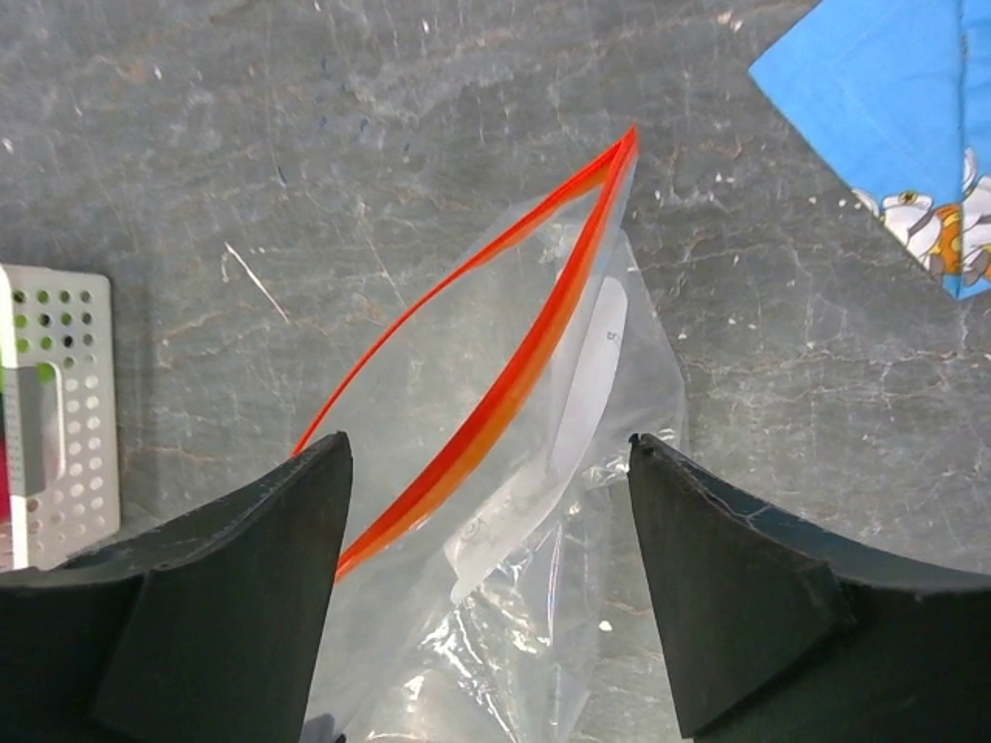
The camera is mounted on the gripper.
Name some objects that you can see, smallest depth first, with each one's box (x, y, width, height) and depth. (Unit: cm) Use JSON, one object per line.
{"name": "blue cloth", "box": [751, 0, 240, 299], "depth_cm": 28.5}
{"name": "white plastic basket", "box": [0, 265, 119, 305], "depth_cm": 39.3}

